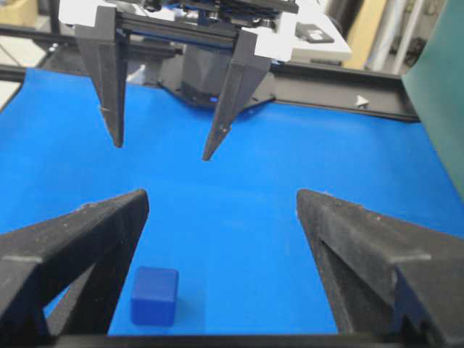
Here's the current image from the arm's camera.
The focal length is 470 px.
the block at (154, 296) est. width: 3.8cm
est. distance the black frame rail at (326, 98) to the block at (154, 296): 53.2cm
